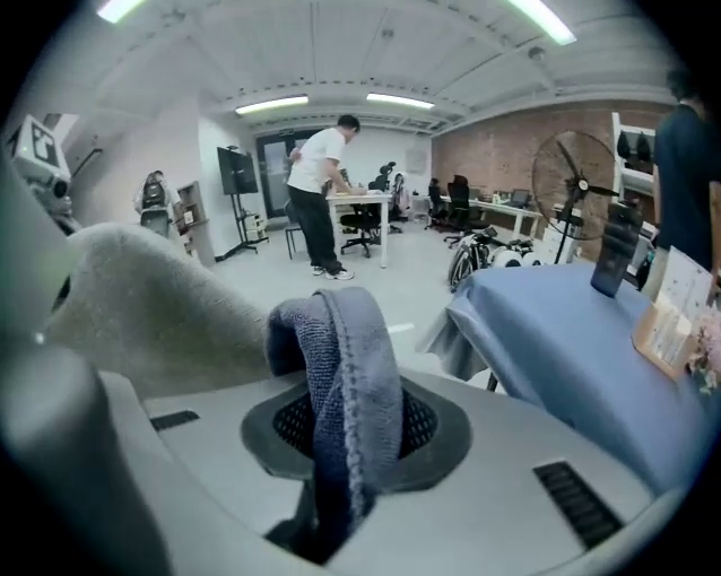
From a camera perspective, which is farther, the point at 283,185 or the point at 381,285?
the point at 283,185

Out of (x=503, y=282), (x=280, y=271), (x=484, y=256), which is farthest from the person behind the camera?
(x=280, y=271)

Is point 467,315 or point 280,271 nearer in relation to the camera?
point 467,315

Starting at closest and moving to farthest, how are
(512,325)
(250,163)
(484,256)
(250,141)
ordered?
(512,325)
(484,256)
(250,163)
(250,141)

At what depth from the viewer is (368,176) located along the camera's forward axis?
169.17 inches

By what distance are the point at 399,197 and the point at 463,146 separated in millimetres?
2124

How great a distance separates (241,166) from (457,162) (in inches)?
180.56

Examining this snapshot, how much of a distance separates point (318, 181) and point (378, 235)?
60.07 inches

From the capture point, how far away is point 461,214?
87.58 inches

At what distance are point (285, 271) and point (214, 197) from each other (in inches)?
80.33

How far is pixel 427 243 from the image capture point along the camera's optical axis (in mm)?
2741

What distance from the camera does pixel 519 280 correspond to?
20.5 cm

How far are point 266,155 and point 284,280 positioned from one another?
473.7 cm

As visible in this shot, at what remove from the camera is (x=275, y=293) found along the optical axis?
5.064 feet

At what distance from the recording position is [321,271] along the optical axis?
179.1cm

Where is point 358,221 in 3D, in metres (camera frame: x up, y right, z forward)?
(0.846, -0.022, 2.111)

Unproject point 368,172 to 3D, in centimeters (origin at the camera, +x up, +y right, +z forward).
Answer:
(322.5, 23.4, 423.5)

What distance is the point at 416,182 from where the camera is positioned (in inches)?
175.31

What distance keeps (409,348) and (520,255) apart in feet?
4.24

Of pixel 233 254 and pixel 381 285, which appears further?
pixel 233 254

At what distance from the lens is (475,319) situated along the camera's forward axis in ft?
0.61

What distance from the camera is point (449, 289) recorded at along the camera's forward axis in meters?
1.44

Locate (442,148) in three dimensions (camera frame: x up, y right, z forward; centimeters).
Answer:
(368.3, 216.4, 351.9)
